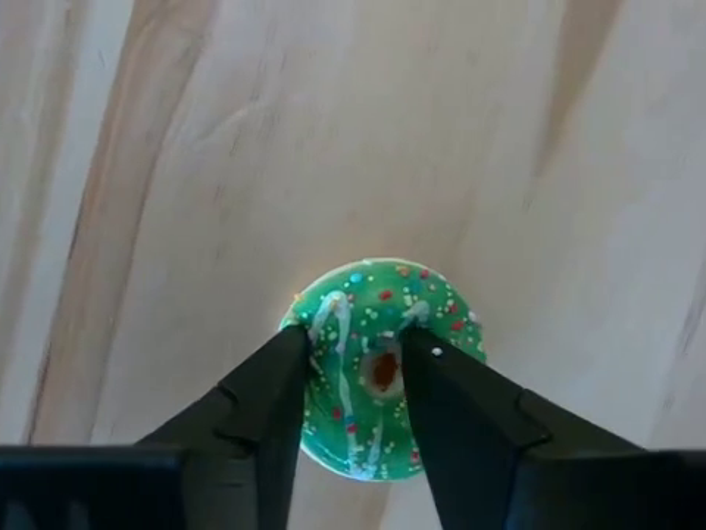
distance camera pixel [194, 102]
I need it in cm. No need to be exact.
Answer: ~9 centimeters.
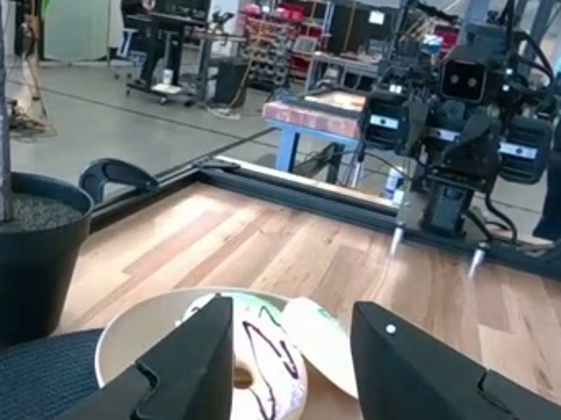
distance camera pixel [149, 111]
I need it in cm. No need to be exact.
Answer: ~464 centimeters.
